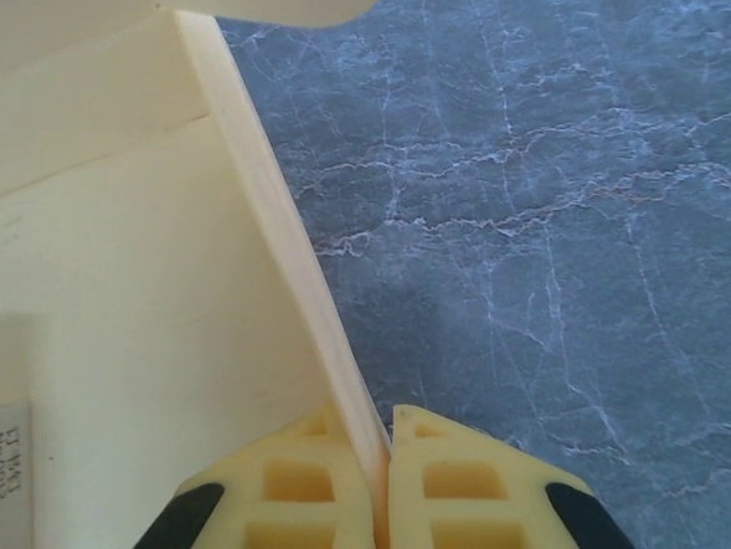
Viewed in portrait after a clockwise quarter-turn, does the box at (144, 276) lie toward the bottom or top? Top
Reading the camera's view from left to right, is the gripper reached before the label at (6, 455)? No
